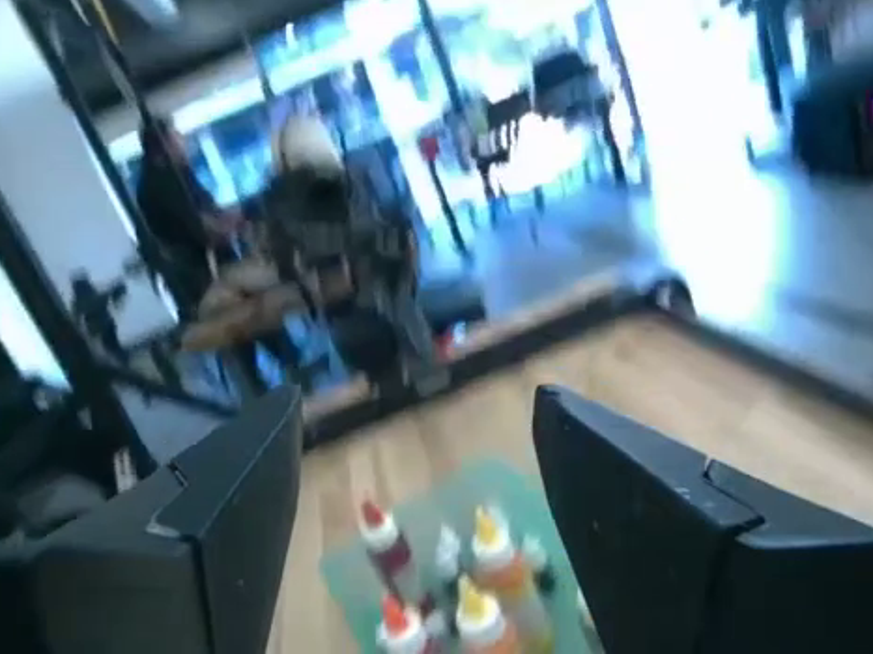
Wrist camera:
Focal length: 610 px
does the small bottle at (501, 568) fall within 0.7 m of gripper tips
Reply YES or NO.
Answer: YES
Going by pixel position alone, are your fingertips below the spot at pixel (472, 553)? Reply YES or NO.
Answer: NO
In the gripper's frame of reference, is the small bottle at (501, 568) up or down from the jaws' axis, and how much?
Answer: down 0.240 m
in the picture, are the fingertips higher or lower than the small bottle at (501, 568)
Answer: higher
